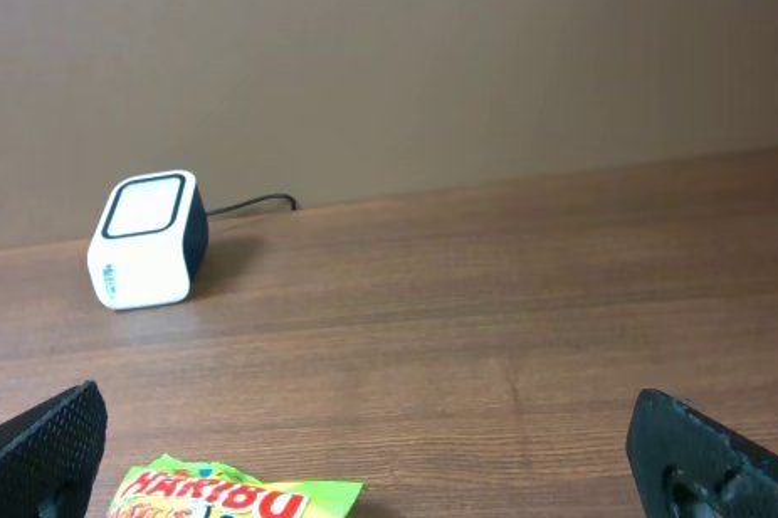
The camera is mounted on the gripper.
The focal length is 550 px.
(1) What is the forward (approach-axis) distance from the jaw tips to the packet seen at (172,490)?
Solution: 11.6cm.
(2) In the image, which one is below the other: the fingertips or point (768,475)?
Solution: Point (768,475).
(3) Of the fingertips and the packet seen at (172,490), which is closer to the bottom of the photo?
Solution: The packet seen at (172,490).
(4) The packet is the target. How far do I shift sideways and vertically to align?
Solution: Left 9.7cm / down 16.6cm.
